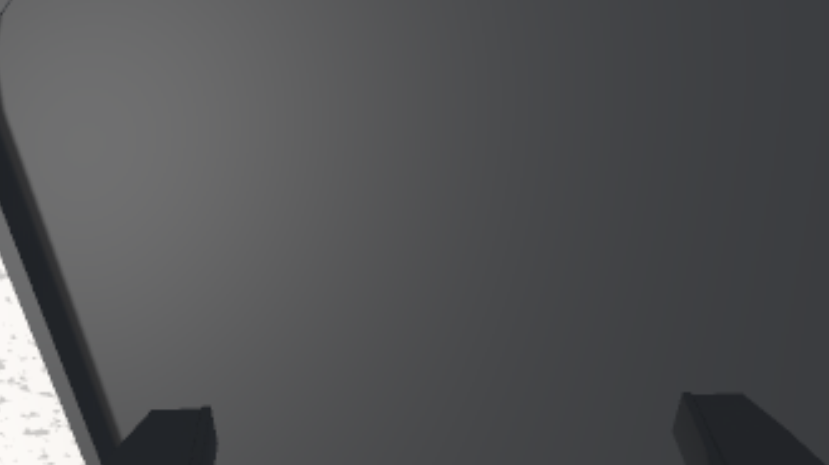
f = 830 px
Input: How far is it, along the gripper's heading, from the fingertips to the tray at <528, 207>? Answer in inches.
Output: approx. 3.2 inches
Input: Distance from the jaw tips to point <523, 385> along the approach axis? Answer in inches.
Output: approx. 3.2 inches
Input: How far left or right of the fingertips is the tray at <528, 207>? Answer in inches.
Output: right 1.1 inches
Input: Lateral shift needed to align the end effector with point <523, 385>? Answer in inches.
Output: right 1.3 inches
